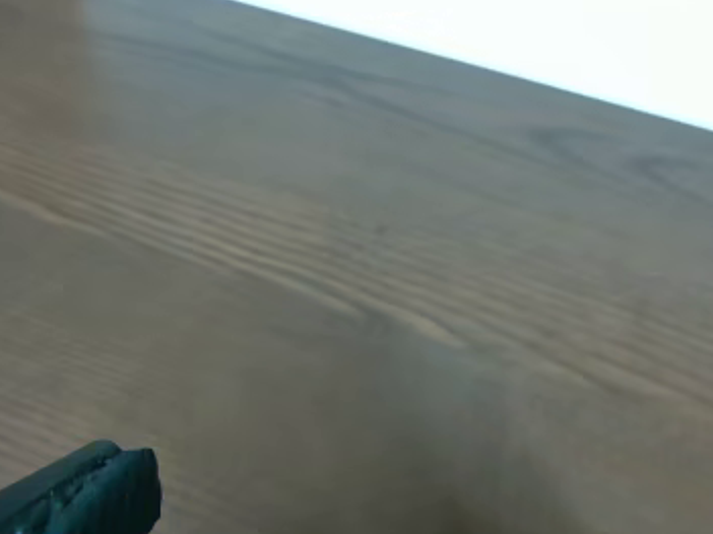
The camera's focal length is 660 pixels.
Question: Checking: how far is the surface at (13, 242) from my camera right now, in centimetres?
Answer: 40.3

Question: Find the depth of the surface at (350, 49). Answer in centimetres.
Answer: 62.3

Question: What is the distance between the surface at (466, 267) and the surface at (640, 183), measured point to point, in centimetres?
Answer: 19.0

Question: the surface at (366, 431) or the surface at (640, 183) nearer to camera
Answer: surface at (366, 431)

